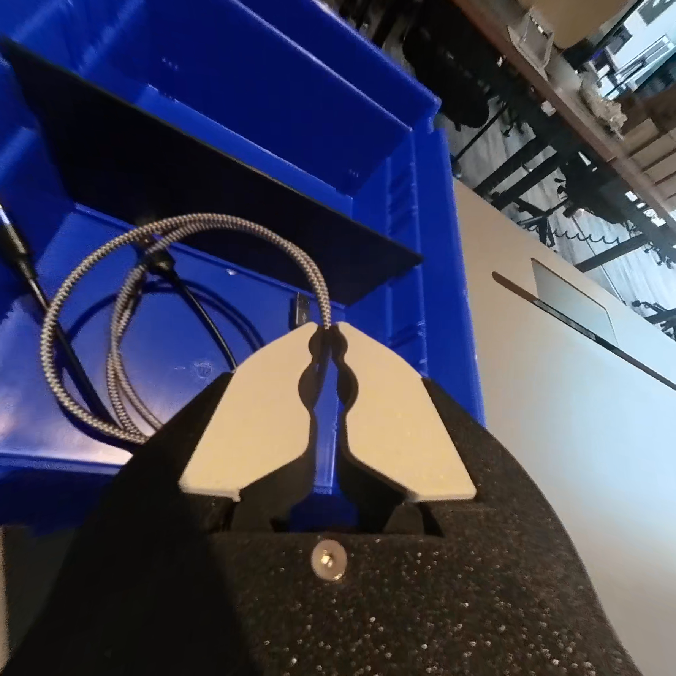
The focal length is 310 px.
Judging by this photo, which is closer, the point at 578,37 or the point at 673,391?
the point at 673,391

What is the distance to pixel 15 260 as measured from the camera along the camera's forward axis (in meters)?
0.120

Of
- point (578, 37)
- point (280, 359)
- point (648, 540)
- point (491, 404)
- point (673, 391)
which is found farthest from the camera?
point (578, 37)

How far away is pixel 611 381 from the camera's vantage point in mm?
538

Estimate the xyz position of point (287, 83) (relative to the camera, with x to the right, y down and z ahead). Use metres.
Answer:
(-0.038, -0.185, 0.227)

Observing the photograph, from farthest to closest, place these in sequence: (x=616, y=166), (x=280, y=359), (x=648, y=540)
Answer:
(x=616, y=166) → (x=648, y=540) → (x=280, y=359)

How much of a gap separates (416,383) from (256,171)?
12.5 cm

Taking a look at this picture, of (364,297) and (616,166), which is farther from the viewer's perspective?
(616,166)

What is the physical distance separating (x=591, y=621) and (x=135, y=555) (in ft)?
0.238

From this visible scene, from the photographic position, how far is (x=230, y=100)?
23.7 cm

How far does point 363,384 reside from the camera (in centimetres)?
8.9

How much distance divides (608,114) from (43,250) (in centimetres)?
228.9

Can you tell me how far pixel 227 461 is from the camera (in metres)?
0.066

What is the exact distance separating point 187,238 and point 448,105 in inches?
78.31

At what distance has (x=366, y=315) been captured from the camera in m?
0.221

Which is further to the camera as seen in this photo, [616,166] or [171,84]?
[616,166]

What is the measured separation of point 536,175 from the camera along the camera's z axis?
1.940 metres

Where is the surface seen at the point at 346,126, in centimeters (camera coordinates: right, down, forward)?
(0.6, -17.0, 25.3)

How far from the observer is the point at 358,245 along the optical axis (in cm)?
18.6

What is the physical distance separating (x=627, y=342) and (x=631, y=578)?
0.478 meters

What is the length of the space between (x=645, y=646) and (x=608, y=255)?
2.885 metres

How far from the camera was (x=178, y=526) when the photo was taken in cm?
5.4

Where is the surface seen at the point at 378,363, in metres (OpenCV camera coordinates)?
(0.013, 0.008, 0.099)
